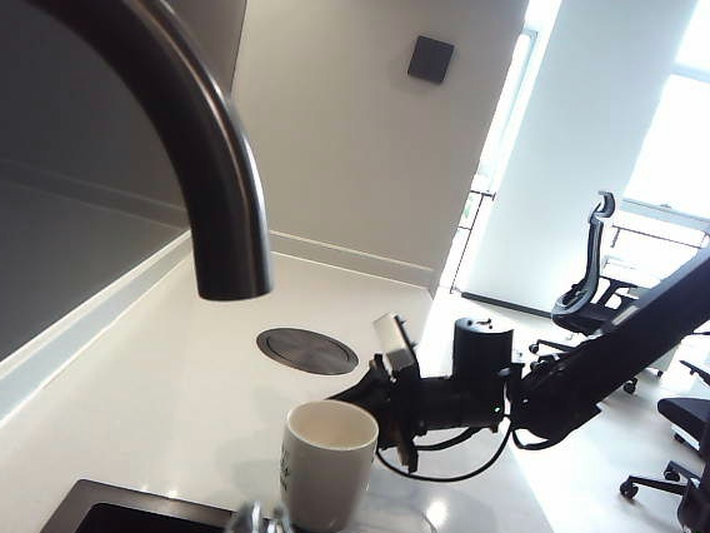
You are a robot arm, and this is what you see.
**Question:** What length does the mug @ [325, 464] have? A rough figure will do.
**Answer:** I'd put the mug @ [325, 464] at 5 inches.

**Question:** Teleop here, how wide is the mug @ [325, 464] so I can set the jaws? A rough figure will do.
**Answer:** Roughly 3 inches.

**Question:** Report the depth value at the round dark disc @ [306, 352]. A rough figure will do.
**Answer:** 36 inches, roughly.

